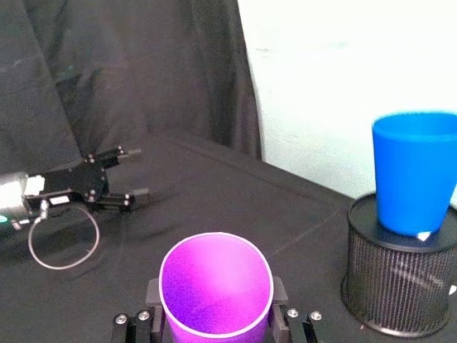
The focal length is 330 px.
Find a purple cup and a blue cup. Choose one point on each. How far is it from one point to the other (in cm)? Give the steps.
Purple cup: pixel (214, 276), depth ≈ 17.3 cm
Blue cup: pixel (416, 143), depth ≈ 20.9 cm
Difference across the image ≈ 15.3 cm
Depth difference = 20.9 - 17.3 = 3.6 cm
Straight-line distance = √(difference across the image² + depth difference²) = √(15.3² + 3.6²) = 15.7 cm
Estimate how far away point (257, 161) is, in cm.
63.1
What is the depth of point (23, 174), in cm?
40.6
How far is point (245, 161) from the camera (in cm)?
64.1
